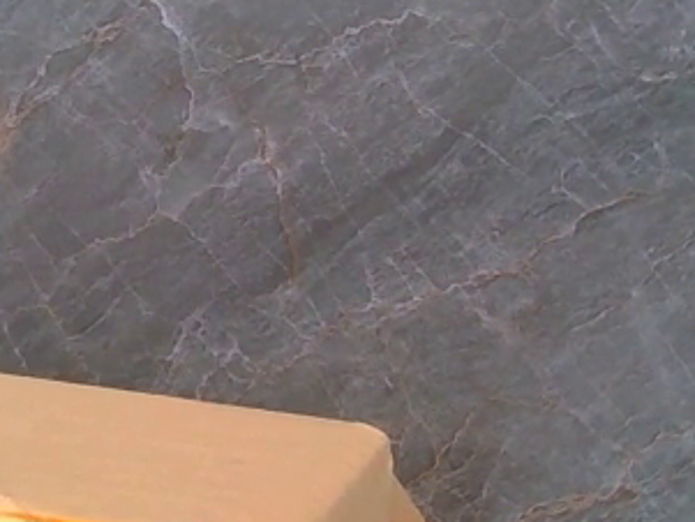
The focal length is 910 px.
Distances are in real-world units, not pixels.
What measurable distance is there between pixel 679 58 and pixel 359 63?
7.4cm

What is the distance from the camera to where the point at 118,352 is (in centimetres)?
23.2

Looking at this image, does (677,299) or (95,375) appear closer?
(677,299)

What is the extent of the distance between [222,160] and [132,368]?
58mm

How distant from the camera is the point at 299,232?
0.737 feet

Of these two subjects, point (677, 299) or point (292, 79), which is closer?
point (677, 299)

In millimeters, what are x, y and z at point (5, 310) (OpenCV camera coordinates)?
(-94, 14, 245)

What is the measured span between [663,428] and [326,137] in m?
0.105

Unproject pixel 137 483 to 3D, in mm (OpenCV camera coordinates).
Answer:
(-20, 21, 84)

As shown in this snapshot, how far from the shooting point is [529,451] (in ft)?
0.649

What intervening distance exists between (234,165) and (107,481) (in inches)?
6.15

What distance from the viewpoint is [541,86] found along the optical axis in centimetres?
21.5

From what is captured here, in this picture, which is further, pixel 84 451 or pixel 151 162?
pixel 151 162

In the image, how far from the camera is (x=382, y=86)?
0.743ft

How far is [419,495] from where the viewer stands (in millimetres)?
202

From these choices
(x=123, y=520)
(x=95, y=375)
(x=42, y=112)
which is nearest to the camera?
(x=123, y=520)

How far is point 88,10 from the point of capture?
257mm

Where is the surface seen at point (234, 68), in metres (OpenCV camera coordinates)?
(-0.030, -0.050, 0.240)

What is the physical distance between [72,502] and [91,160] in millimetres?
178

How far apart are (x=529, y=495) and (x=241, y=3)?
145mm

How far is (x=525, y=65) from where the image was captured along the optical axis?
21.7cm

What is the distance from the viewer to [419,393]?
207 mm

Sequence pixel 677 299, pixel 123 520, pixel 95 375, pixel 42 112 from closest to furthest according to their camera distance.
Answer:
pixel 123 520 → pixel 677 299 → pixel 95 375 → pixel 42 112
